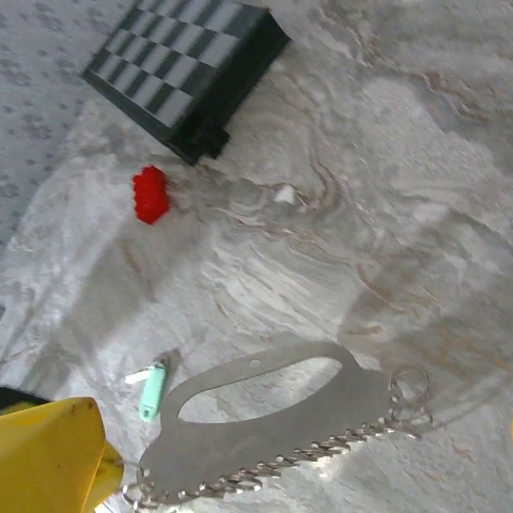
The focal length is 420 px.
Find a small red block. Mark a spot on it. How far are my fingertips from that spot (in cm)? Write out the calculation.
Where the fingertips would meet: at (308, 415), depth ≈ 9.3 cm
Small red block: at (151, 200), depth ≈ 44.6 cm
Forward = object depth - fingertip depth = 44.6 - 9.3 = 35.3 cm
Right of the fingertips ≈ -16.5 cm
Down from the fingertips ≈ -9.6 cm
Straight-line distance = sqrt(forward^2 + right^2 + down^2) = sqrt(35.3^2 + (-16.5)^2 + (-9.6)^2) = 40.1 cm
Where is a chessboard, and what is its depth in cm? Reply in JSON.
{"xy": [180, 63], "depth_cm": 48.8}
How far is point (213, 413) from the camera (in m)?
0.32
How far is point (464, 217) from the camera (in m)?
0.27
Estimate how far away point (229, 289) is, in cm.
36.0
